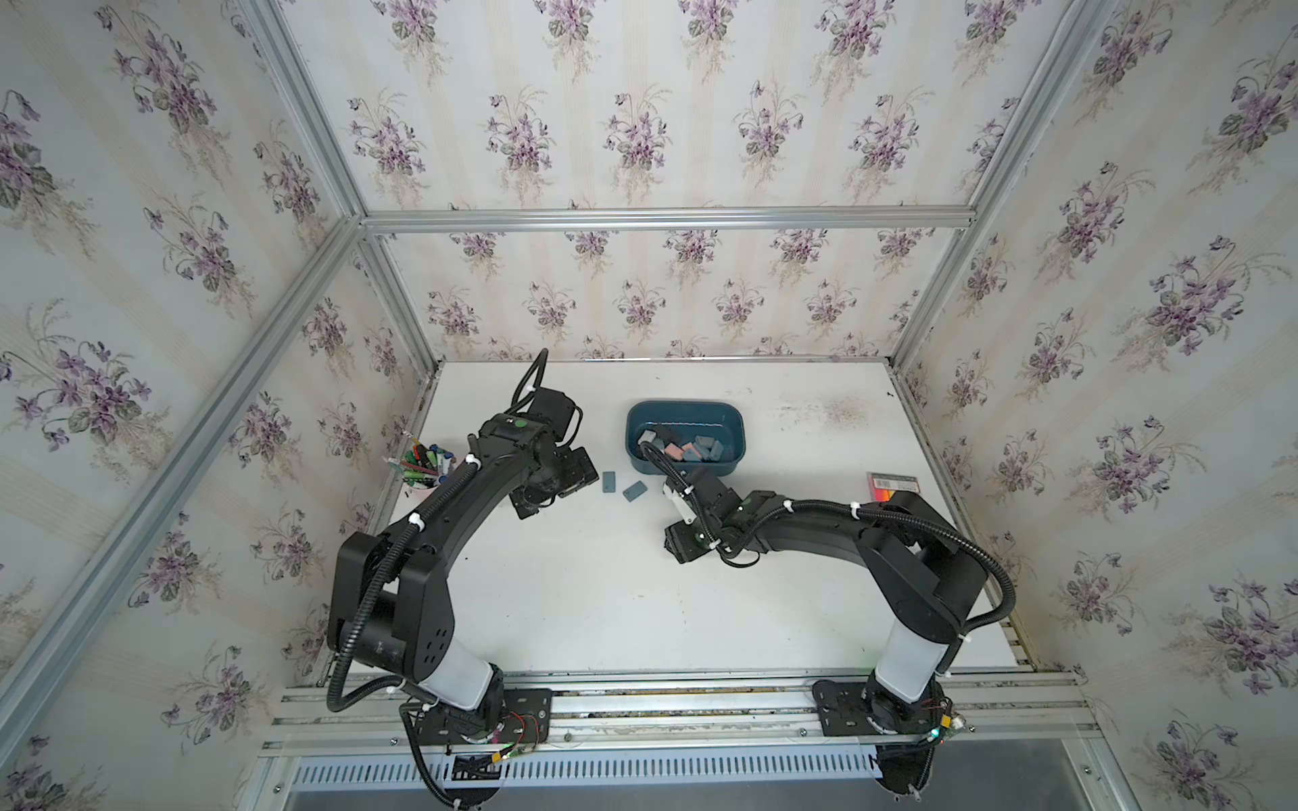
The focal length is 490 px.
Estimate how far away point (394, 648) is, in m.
0.44
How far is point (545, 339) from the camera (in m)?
1.20
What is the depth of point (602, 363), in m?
1.25
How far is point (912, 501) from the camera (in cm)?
51.4
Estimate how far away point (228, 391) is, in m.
0.64
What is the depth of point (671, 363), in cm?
124.3
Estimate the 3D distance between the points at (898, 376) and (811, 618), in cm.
71.0
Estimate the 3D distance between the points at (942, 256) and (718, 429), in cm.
59.6
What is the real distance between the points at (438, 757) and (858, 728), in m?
0.61
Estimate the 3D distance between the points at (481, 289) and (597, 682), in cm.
82.3
